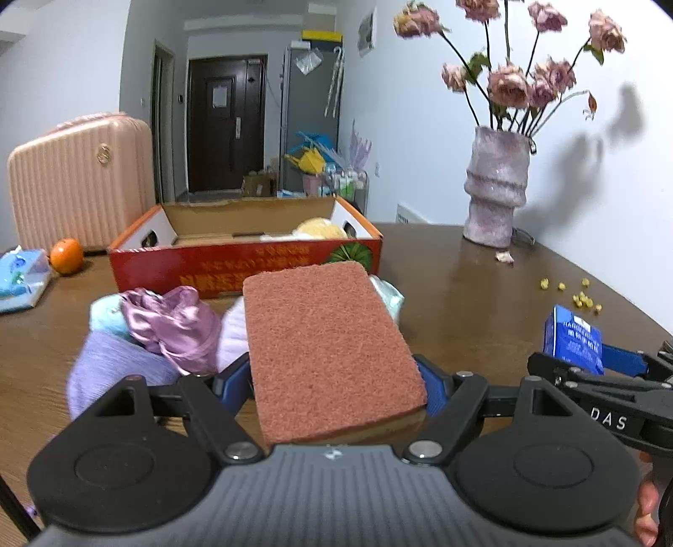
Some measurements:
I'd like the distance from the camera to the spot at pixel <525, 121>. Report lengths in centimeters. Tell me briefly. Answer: Roughly 45.0 cm from the viewpoint.
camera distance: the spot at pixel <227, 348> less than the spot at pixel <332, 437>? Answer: no
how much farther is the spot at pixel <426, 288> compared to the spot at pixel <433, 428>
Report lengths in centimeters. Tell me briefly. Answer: 33.6 cm.
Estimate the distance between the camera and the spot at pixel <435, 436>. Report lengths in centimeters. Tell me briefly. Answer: Maybe 6.5 cm.
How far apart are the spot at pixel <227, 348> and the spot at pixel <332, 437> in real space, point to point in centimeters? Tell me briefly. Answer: approx 12.9 cm
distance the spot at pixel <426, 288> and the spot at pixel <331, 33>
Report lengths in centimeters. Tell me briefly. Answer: Best guess: 317.2 cm.
